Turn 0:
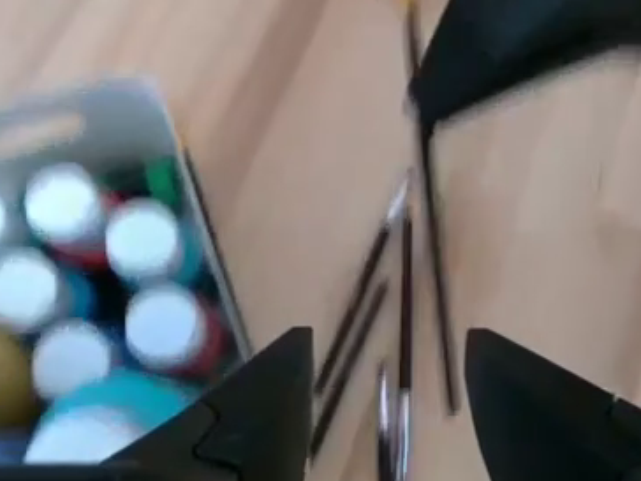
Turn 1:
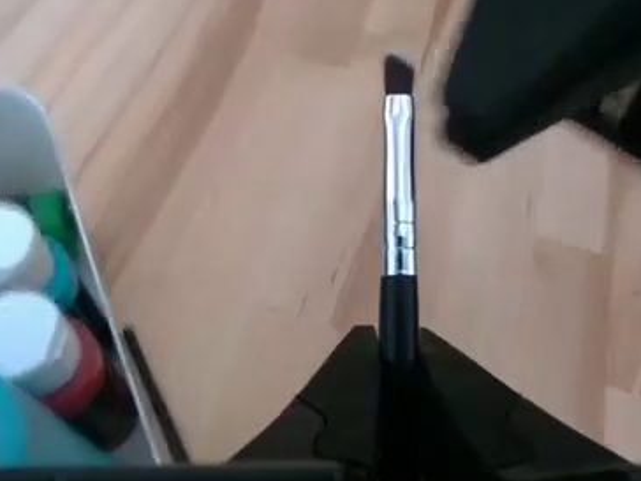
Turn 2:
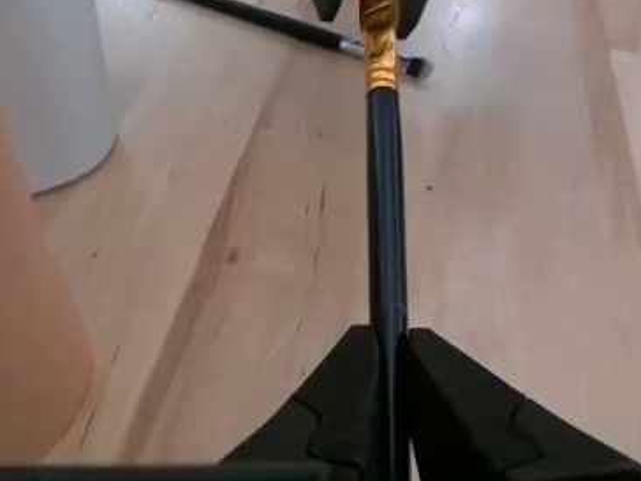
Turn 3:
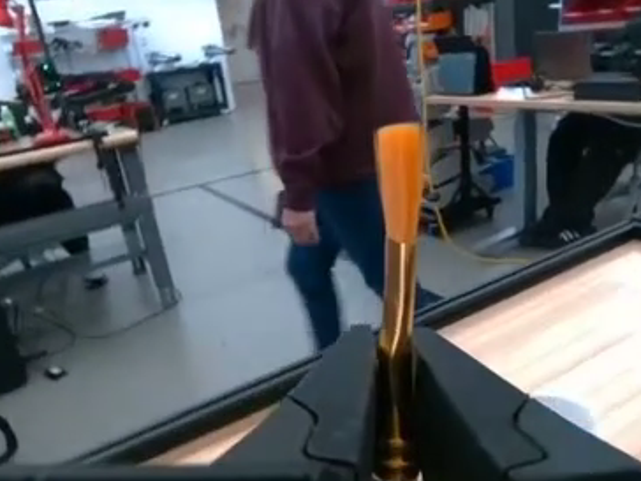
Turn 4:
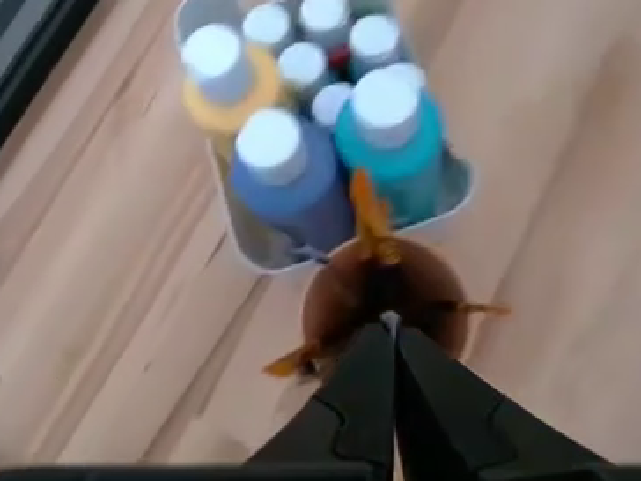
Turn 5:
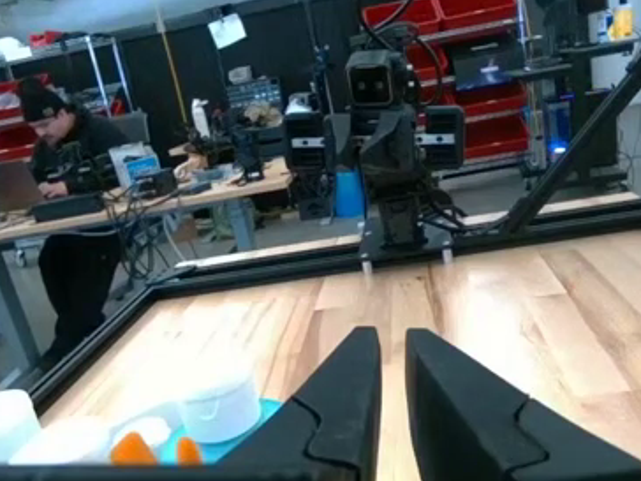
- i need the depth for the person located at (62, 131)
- 239.9 cm.
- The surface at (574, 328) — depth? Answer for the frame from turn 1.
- 29.6 cm.
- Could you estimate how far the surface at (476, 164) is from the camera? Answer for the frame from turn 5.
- 413.3 cm.
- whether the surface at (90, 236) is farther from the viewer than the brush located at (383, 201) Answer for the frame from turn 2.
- Yep.
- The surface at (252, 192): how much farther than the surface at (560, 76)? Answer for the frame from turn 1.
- 22.2 cm.
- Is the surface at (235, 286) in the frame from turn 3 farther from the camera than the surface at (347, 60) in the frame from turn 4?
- Yep.
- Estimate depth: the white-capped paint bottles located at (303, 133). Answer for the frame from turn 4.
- 25.9 cm.
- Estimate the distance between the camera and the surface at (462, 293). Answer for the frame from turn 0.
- 32.2 cm.
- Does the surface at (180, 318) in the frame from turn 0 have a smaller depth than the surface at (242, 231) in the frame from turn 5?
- Yep.
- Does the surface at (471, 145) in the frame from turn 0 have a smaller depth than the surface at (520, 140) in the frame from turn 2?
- Nope.
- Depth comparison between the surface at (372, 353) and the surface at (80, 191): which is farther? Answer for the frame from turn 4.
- The surface at (80, 191).
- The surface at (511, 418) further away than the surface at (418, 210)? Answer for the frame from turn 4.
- Nope.
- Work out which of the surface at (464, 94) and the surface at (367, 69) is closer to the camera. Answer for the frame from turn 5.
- The surface at (367, 69).
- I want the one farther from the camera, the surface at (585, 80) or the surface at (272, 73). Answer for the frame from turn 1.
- The surface at (272, 73).
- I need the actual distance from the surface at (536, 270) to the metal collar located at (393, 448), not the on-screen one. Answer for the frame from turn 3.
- 59.4 cm.
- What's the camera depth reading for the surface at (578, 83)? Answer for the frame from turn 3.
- 224.4 cm.
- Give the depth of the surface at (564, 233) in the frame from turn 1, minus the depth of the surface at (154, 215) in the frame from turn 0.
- 10.5 cm.
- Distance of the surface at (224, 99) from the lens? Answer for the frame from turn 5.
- 468.5 cm.
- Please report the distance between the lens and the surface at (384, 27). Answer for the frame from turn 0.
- 37.3 cm.
